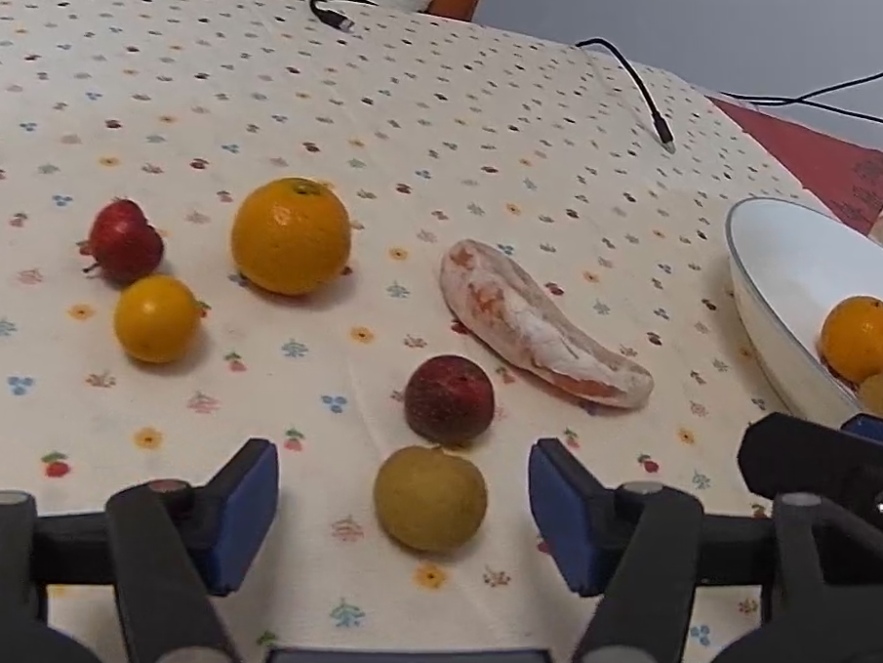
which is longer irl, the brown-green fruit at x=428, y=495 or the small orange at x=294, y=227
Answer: The small orange
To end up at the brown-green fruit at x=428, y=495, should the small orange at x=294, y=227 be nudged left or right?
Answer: Right
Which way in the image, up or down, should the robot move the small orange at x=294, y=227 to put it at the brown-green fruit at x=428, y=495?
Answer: Down
